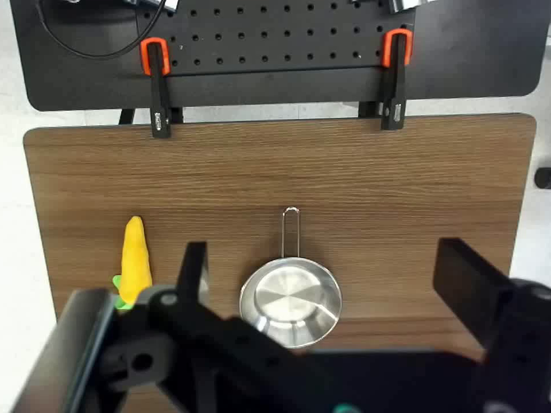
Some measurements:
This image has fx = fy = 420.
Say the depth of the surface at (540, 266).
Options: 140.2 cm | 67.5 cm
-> 140.2 cm
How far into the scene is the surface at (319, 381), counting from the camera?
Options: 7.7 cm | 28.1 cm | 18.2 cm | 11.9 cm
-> 7.7 cm
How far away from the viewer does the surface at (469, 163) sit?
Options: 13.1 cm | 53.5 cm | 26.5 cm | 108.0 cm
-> 53.5 cm
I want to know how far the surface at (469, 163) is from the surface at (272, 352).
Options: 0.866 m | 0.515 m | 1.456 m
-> 0.515 m
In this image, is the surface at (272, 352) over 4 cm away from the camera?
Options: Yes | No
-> Yes
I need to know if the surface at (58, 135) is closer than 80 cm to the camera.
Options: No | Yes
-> Yes
